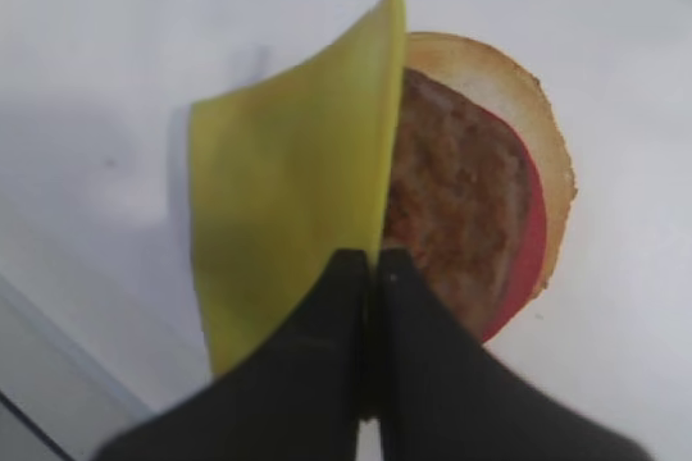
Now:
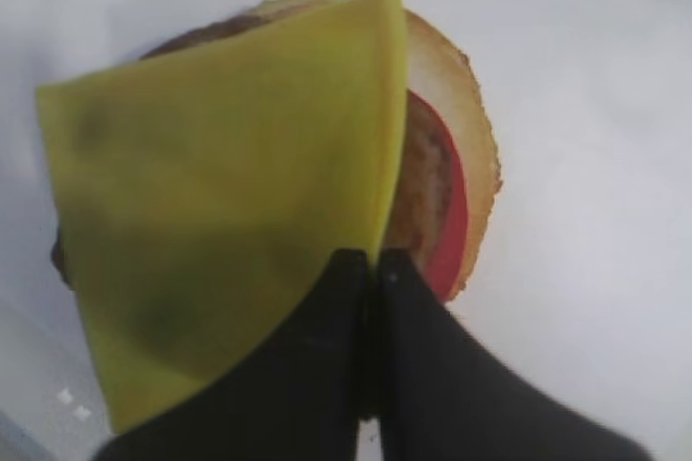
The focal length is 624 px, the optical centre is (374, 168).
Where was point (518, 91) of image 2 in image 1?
[587, 108]
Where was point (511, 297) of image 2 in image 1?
[592, 297]
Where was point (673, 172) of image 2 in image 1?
out of view
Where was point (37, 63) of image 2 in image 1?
[175, 106]
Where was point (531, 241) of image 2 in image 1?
[607, 244]
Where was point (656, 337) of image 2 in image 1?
out of view
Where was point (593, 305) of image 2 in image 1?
[672, 303]
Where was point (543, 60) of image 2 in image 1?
[610, 79]
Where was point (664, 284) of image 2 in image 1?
out of view
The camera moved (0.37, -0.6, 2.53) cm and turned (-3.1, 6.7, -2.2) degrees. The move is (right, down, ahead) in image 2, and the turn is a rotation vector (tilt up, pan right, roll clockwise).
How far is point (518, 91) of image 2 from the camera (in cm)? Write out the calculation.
In image 1: (587, 108)
Lens distortion: small
Corrected for the turn = (587, 108) rotated by (3.1, -6.7, 2.2) degrees = (512, 83)
Disparity in y = 83 - 91 = -8 px, too small to triangulate
Depth by eye ≈ 18.9 cm
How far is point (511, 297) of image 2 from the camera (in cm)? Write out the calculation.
In image 1: (592, 297)
Lens distortion: small
Corrected for the turn = (592, 297) rotated by (3.1, -6.7, 2.2) degrees = (507, 265)
Disparity in y = 265 - 297 = -32 px
Pixels from centre = 265 - 168 = 97 px
Depth = (focal length * move down - pixels from centre * move ahead) / disparity = (624 * (-0.6) - 97 * 2.53) / (-32) = (-374.4 - 245.41) / (-32) = -619.81 / (-32) = 19.4 cm
